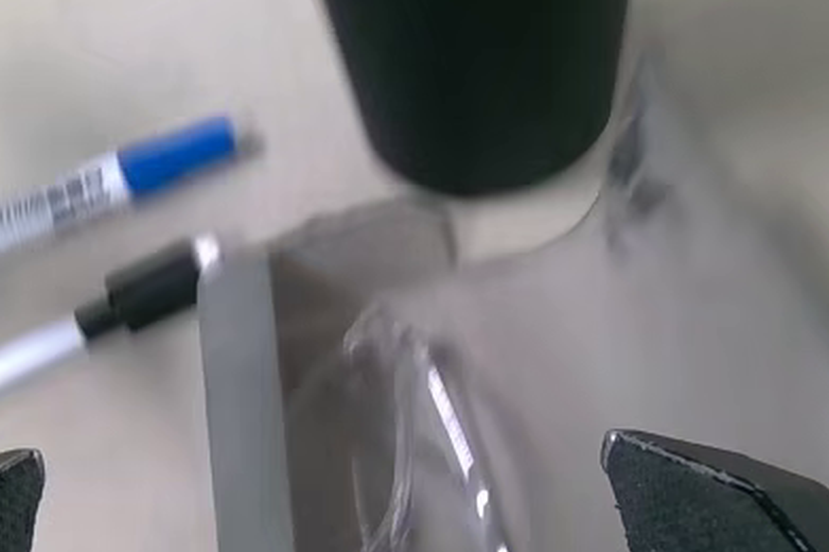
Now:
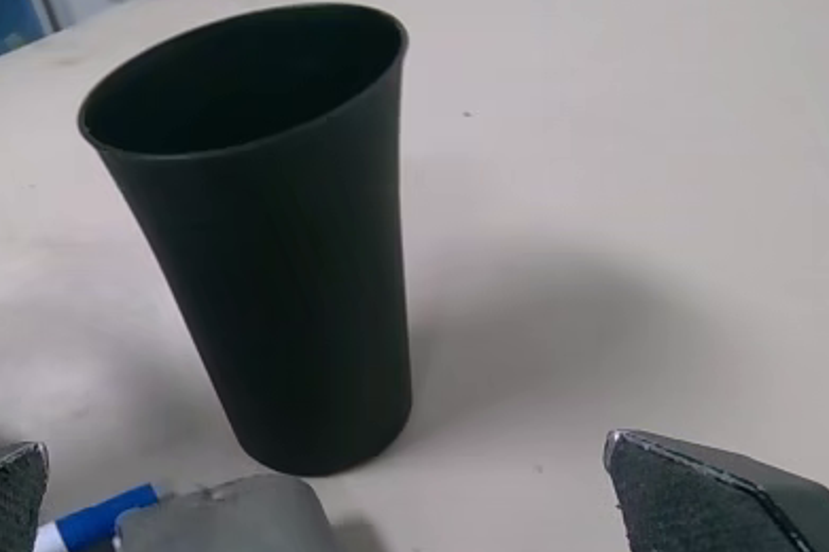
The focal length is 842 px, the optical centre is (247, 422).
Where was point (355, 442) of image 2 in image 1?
[527, 156]
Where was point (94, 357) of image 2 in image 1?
[192, 9]
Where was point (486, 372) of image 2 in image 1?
[731, 65]
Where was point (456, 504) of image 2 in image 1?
[656, 257]
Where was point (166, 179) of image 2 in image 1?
out of view
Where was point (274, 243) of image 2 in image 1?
out of view
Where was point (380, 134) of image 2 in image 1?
out of view
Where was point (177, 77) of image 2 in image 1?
out of view
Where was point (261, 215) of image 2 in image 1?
out of view
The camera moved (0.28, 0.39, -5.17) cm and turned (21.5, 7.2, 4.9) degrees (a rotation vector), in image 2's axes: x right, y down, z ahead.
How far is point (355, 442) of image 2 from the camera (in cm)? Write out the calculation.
In image 1: (527, 156)
Lens distortion: small
Without the rotation = (527, 156) rotated by (-21.5, -7.2, -4.9) degrees = (394, 467)
Disparity in x = 394 − 355 = 39 px
Pixels from centre = 394 − 247 = 147 px
Depth = (focal length × move right − pixels from centre × move ahead) / disparity = (842 × 0.28 − 147 × (-5.17)) / 39 = (235.76 − (-759.99)) / 39 = 995.75 / 39 = 25.5 cm
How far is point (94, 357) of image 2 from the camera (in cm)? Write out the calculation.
In image 1: (192, 9)
Lens distortion: small
Without the rotation = (192, 9) rotated by (-21.5, -7.2, -4.9) degrees = (75, 360)
Disparity in x = 75 − 94 = -19 px
Pixels from centre = 75 − 247 = -172 px
Depth = (focal length × move right − pixels from centre × move ahead) / disparity = (842 × 0.28 − (-172) × (-5.17)) / (-19) = (235.76 − 889.24) / (-19) = -653.48 / (-19) = 34.4 cm
